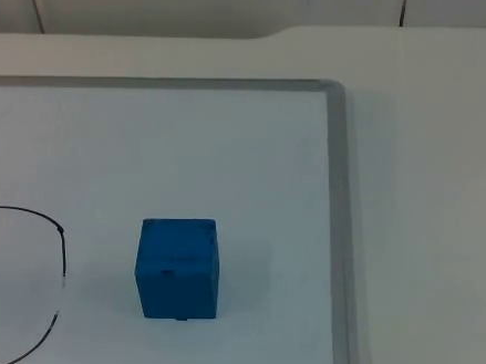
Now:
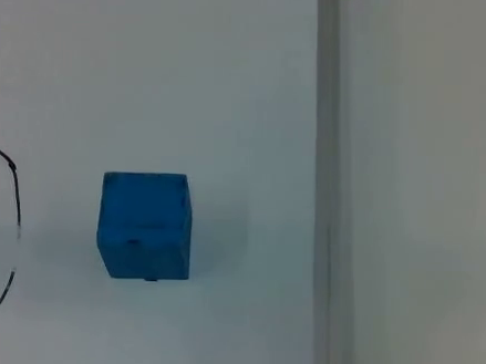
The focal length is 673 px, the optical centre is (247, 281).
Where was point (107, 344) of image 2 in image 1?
out of view
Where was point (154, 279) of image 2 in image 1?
[184, 318]
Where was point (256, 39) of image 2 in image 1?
[276, 130]
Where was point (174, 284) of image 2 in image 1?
[203, 323]
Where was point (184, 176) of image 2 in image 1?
[213, 221]
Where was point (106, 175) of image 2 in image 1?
[145, 221]
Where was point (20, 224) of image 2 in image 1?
[65, 274]
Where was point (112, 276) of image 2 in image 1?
[146, 316]
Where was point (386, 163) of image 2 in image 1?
[397, 223]
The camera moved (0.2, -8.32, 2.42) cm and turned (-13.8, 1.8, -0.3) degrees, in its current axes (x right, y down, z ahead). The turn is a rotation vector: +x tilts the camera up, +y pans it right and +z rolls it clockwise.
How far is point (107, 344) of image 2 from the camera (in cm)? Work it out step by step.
Same point in image 1: out of view, so can't triangulate
Depth ≈ 41.0 cm
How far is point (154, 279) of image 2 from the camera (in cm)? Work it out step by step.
Same point in image 1: (184, 318)
Lens distortion: small
With the camera's turn undone = (184, 318) rotated by (13.8, -1.8, 0.3) degrees = (162, 154)
Parallax in y = 154 - 279 = -125 px
Pixels from centre = 154 - 281 = -127 px
Depth = (focal length * move down - pixels from centre * move ahead) / parallax = (673 * (-8.32) - (-127) * 2.42) / (-125) = (-5599.36 - (-307.34)) / (-125) = -5292.02 / (-125) = 42.3 cm
